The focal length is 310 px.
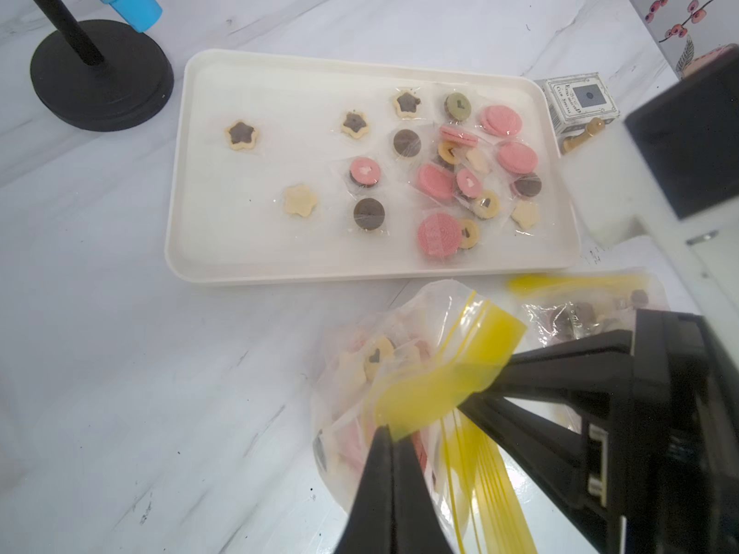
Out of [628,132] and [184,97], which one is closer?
[628,132]

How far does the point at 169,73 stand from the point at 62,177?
5.20 inches

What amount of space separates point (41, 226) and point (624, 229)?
39.9 centimetres

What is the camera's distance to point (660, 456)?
0.086m

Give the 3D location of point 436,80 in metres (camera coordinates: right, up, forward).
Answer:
(0.080, 0.216, 0.354)

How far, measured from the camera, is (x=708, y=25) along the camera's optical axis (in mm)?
430

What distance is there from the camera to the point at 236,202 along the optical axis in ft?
0.981

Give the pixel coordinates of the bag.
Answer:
(336, 388)

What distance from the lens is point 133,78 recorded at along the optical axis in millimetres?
308

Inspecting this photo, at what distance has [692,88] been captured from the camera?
6.5cm

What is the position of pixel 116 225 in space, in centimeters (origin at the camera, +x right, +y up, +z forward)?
(-21.8, 4.2, 28.8)

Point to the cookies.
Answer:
[377, 356]

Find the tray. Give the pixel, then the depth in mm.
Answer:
[291, 277], 280 mm

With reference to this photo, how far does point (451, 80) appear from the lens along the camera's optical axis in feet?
1.161

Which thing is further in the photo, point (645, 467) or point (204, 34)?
point (204, 34)

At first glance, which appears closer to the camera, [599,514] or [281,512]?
[599,514]

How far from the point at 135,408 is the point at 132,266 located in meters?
0.108

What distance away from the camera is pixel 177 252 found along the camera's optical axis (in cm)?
28.2

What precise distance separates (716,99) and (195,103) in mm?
376

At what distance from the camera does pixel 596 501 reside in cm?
9.9
